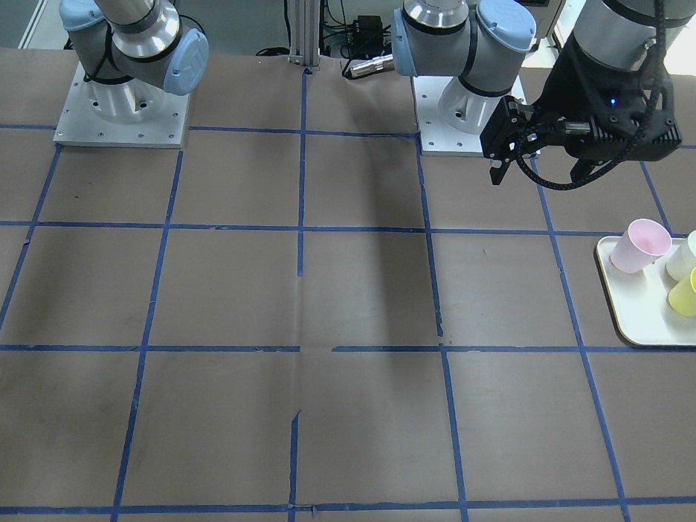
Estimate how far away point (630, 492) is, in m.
0.766
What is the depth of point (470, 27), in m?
0.921
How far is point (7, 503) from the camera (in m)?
0.717
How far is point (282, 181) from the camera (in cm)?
102.9
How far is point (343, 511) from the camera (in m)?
0.737
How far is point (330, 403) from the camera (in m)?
0.807
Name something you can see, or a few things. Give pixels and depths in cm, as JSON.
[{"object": "pink plastic cup", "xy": [644, 240], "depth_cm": 94.0}, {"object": "cream plastic tray", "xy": [642, 312], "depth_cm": 91.0}]
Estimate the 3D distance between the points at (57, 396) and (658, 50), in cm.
86.6
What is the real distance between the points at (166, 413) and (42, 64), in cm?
87.0
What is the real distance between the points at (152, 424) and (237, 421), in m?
0.127
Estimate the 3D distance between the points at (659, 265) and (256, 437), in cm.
78.0
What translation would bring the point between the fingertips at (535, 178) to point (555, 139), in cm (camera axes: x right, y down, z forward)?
-1.0, -2.3, -7.8
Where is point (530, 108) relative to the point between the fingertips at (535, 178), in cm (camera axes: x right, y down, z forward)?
-3.9, -4.8, -9.1
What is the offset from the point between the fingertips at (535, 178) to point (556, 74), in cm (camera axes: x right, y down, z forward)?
-2.8, -6.8, -12.1
